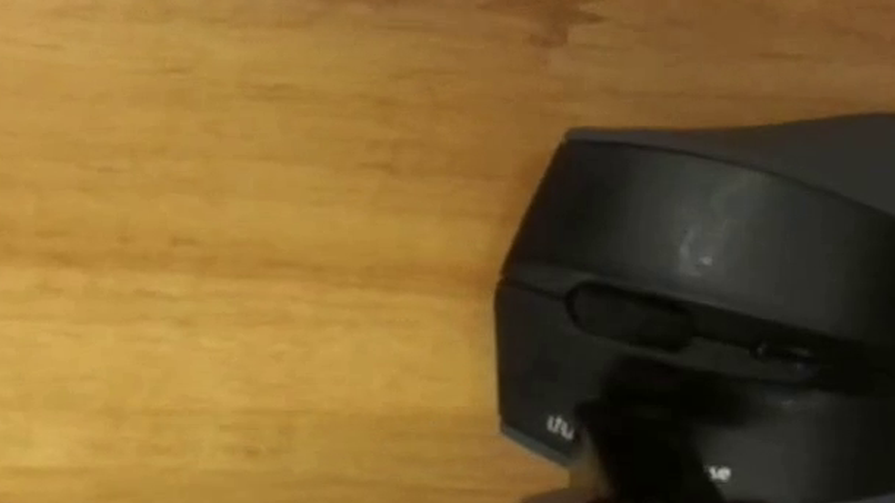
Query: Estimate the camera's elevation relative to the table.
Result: The camera is at 18.9 centimetres.
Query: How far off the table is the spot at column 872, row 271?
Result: It's 3.4 centimetres up.
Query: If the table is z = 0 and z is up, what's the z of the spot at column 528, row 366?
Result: Its height is 2.0 centimetres.
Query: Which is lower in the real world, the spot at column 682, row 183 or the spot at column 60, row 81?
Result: It's the spot at column 60, row 81.
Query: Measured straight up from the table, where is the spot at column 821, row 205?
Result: It's 3.2 centimetres up.
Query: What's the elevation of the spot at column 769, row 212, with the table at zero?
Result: It's 3.1 centimetres up.
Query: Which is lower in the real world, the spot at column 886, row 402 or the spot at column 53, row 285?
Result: It's the spot at column 53, row 285.
